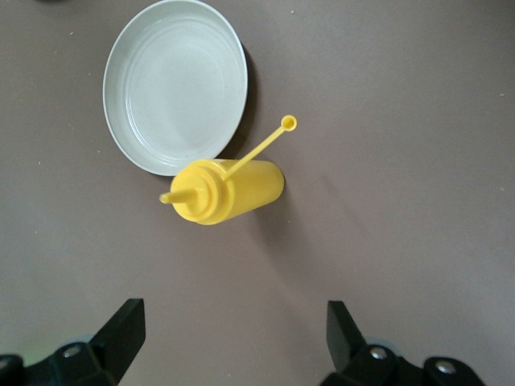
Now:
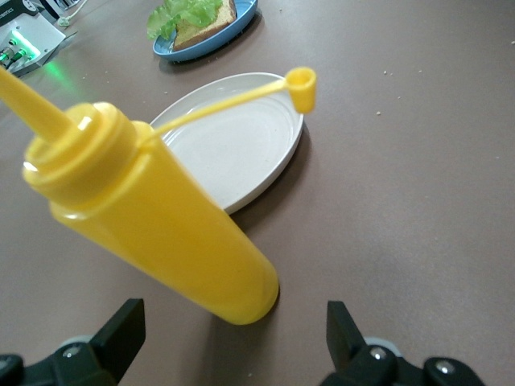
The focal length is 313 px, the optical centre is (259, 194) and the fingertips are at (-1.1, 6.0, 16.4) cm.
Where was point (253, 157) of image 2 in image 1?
[213, 90]
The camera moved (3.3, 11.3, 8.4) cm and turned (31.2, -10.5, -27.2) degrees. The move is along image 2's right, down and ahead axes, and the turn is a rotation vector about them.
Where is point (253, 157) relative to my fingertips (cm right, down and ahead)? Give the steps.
Match in image 1: (213, 90)
Lens distortion: small
With the camera's turn undone = (213, 90) rotated by (-31.2, 10.5, 27.2) degrees = (281, 264)
Disparity in y = 264 - 157 = 107 px
Pixels from centre = 264 - 194 = 70 px
Depth = (focal length * move down - pixels from centre * move ahead) / disparity = (313 * 11.3 - 70 * 8.4) / 107 = (3536.9 - 588) / 107 = 2948.9 / 107 = 27.6 cm
Right of the camera = (x - centre x) * depth / focal length = (253 - 259) * 27.6 / 313 = -0.5 cm
Down from the camera = (y - centre y) * depth / focal length = (157 - 194) * 27.6 / 313 = -3.3 cm
From the fingertips = (right, down, depth) - fingertips = (-0.5, -3.3, 27.6) - (-1.1, 6.0, 16.4) = (0.6, -9.3, 11.2) cm
Would closing now pinch that exact spot? no
